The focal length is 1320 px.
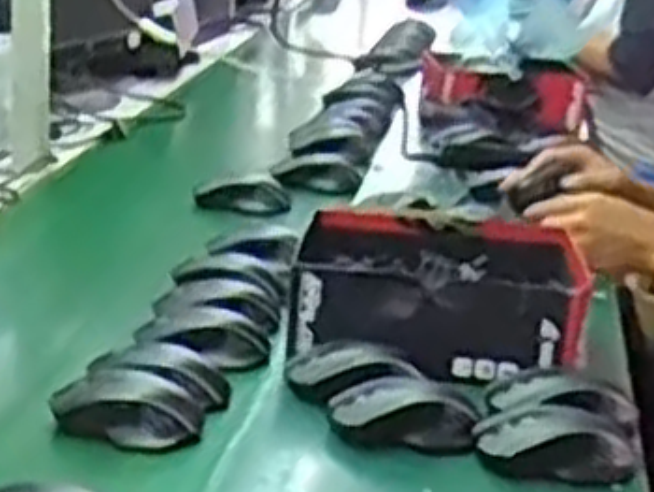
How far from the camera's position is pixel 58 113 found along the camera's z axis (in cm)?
191.3

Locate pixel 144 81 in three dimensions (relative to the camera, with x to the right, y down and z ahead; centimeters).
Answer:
(-32.2, -29.2, 232.7)

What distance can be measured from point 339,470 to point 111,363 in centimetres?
21.0

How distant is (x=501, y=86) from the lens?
2.198 metres

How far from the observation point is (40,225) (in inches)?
66.64

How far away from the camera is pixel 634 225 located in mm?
1463

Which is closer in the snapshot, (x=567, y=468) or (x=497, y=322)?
(x=567, y=468)

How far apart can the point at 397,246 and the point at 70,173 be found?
0.667m

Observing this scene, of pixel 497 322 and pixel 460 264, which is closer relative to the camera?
pixel 497 322

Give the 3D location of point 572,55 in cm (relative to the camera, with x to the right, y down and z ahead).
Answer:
(48.9, -38.4, 277.3)

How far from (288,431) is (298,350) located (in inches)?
4.72

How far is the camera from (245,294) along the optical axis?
1243 millimetres

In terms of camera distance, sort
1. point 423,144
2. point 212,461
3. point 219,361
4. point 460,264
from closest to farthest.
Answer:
1. point 212,461
2. point 219,361
3. point 460,264
4. point 423,144

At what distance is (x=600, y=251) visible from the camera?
1.516 m

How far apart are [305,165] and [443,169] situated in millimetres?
194

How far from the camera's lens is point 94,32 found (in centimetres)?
223.6

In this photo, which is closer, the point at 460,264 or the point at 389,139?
the point at 460,264

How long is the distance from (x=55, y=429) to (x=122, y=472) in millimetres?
81

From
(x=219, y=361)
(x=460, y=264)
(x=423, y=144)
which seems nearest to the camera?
(x=219, y=361)

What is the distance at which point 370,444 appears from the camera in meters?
0.995

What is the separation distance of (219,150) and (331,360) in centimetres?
129.7

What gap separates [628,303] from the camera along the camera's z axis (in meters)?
1.734

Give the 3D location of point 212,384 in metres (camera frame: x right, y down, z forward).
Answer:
(-0.093, 0.113, 1.069)
